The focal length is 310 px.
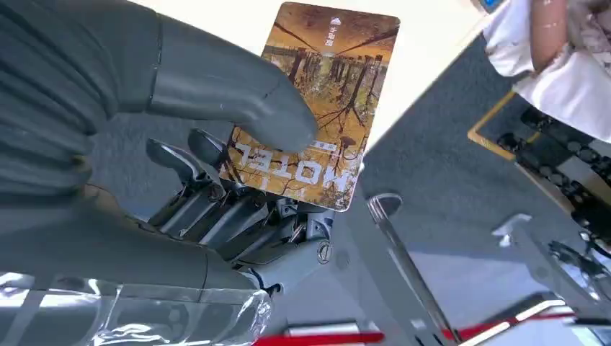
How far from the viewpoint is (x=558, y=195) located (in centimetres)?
182.0

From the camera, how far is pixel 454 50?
439 millimetres

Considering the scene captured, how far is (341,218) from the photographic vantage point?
138.4 centimetres

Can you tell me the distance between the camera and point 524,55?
0.772m

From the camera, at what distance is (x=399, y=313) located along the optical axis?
43.49 inches

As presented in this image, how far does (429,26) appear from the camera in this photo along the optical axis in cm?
40.1

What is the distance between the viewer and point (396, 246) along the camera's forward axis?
6.130 ft

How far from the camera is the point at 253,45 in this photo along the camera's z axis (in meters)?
0.353

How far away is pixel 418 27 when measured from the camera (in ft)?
1.308
